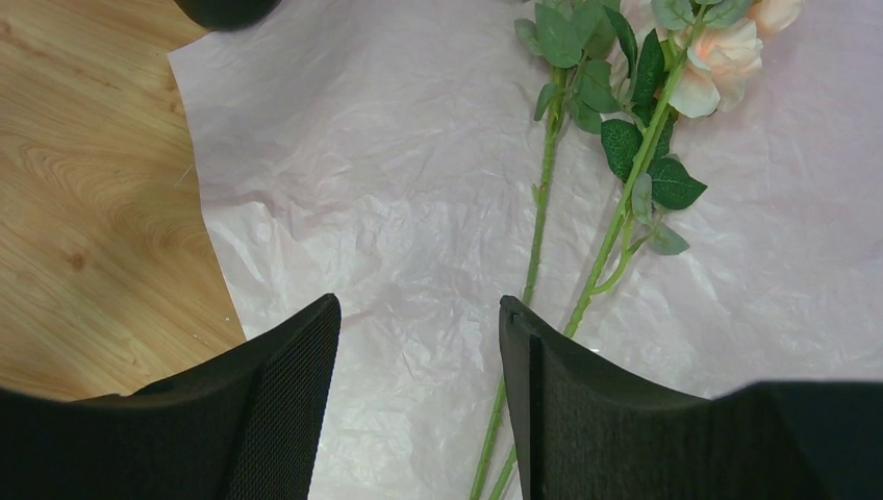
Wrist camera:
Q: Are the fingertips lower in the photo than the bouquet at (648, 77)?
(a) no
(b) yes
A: (b) yes
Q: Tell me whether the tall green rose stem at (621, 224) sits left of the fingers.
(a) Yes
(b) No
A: (b) No
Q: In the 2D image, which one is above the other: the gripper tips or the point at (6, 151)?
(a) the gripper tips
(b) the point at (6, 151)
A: (b) the point at (6, 151)
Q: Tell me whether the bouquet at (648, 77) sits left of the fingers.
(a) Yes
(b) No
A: (b) No
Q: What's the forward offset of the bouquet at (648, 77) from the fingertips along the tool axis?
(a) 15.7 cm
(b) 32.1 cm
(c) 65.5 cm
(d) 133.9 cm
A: (a) 15.7 cm
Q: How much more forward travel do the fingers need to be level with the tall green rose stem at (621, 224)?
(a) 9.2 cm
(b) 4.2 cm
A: (a) 9.2 cm
